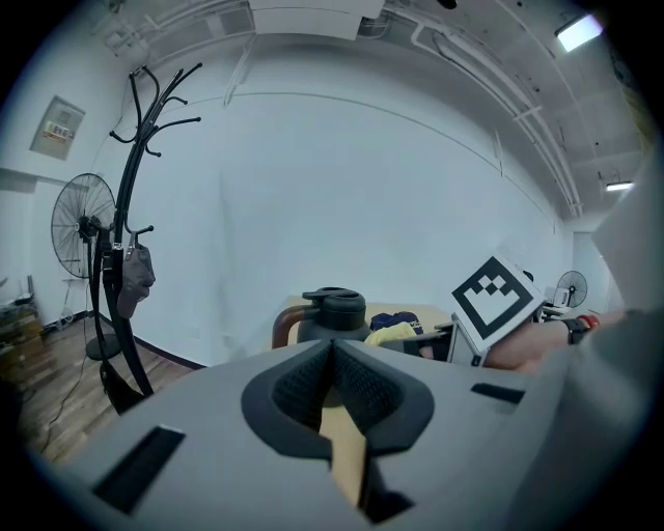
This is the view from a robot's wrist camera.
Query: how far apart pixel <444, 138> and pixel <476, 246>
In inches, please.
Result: About 39.1in.
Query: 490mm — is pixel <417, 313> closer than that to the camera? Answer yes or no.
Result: no
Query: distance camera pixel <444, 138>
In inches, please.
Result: That's 38.8in.
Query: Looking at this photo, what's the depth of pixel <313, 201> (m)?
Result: The camera is 0.908m from pixel <313, 201>.
